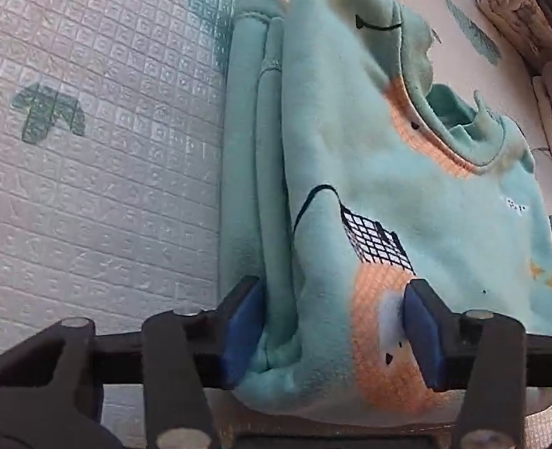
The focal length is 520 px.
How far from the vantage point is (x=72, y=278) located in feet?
0.47

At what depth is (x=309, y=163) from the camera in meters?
0.15

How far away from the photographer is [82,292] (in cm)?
14.4

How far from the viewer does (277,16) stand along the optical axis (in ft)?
0.68

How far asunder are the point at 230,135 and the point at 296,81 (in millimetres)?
40

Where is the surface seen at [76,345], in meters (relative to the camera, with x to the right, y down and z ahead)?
(-0.036, 0.022, 0.087)

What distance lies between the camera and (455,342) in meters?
0.10

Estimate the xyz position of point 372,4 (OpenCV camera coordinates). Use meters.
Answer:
(0.039, -0.090, 0.194)

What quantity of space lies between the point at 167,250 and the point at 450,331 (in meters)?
0.10

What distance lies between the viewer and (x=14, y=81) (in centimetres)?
14.7

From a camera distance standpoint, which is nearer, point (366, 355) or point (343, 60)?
point (366, 355)

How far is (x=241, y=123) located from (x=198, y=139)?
0.71 inches

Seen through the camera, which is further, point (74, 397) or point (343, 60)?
point (343, 60)

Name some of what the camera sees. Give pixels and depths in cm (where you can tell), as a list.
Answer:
- mint-green sweatshirt (382, 169)
- play mat (23, 3): 15.6 cm

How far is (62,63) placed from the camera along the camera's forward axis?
0.530ft

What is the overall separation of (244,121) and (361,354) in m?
0.10

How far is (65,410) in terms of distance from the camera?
0.07 m

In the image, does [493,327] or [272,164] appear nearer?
[493,327]
